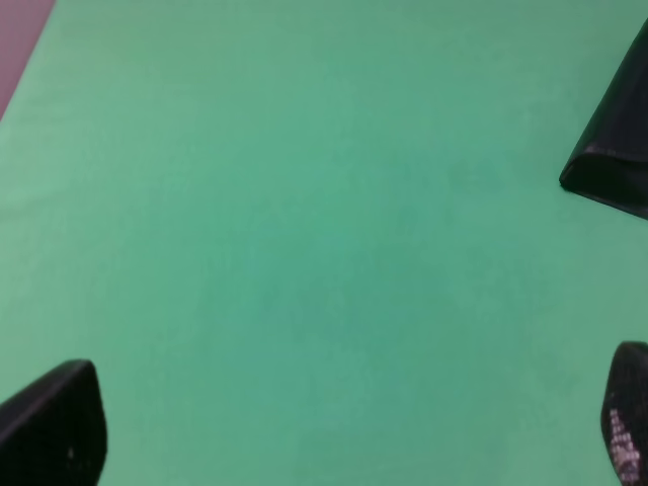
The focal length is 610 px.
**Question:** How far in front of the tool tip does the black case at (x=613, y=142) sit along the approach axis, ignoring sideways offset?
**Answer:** About 0.299 m.

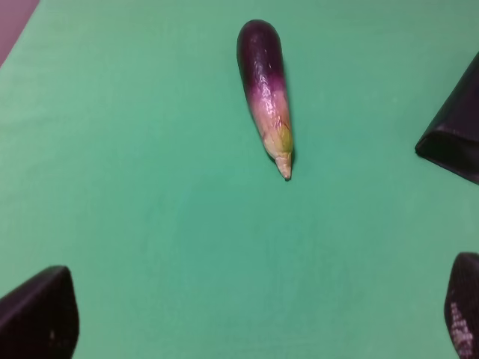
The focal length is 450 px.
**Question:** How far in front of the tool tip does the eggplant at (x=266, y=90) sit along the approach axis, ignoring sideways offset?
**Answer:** About 0.308 m.

